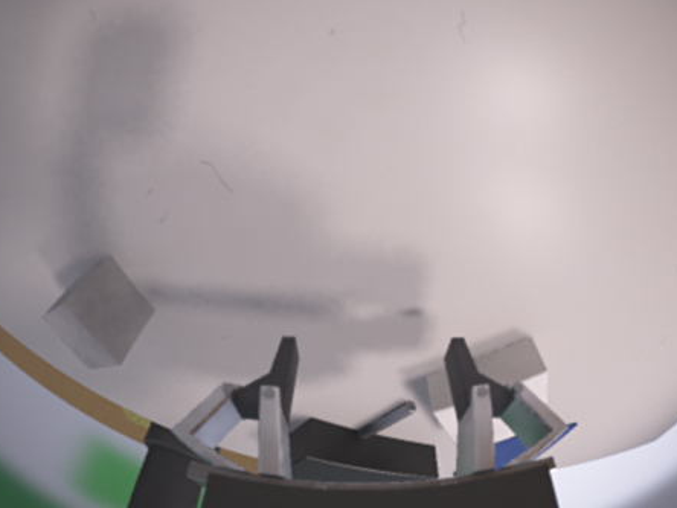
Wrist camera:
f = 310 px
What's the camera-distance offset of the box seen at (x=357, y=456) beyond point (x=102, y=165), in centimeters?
8.6 centimeters.

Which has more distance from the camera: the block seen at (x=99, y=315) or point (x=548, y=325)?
Point (x=548, y=325).

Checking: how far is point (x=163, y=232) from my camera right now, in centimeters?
12.7 centimeters.

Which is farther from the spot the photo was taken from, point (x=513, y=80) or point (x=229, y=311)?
Point (x=229, y=311).

